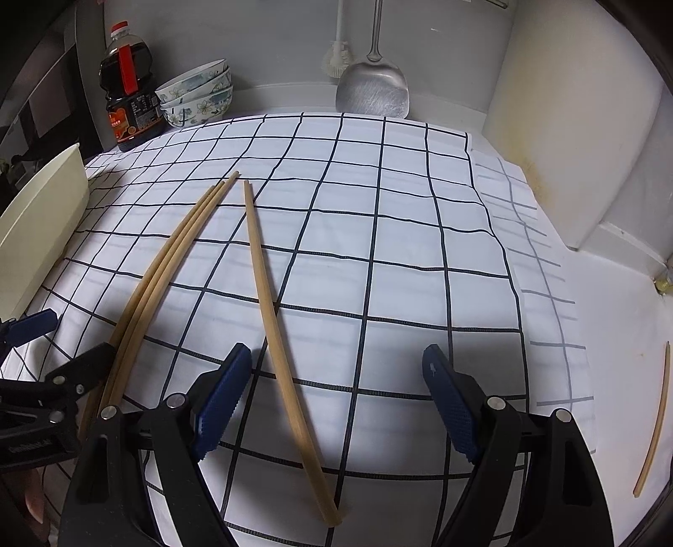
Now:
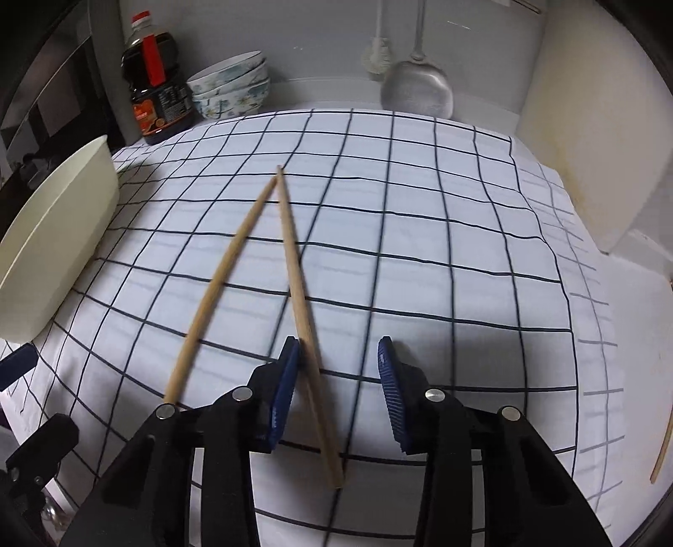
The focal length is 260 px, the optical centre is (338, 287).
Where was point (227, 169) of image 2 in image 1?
[180, 175]
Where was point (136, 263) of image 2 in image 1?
[93, 263]
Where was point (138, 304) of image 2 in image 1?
[89, 299]
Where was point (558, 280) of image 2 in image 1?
[506, 275]
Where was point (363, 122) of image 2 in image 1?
[311, 125]
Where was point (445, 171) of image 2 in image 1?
[387, 169]
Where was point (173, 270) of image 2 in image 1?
[120, 269]
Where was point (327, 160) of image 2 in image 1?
[269, 163]
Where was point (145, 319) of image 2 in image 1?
[93, 312]
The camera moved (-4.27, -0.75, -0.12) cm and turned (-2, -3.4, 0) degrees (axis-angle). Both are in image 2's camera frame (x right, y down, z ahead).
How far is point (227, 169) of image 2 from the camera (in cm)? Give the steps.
In image 1: (180, 175)
Lens distortion: too large to triangulate
Depth by eye ~ 22.3 cm
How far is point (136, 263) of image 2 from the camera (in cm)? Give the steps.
In image 1: (93, 263)
Lens distortion: too large to triangulate
Depth by eye ~ 16.3 cm
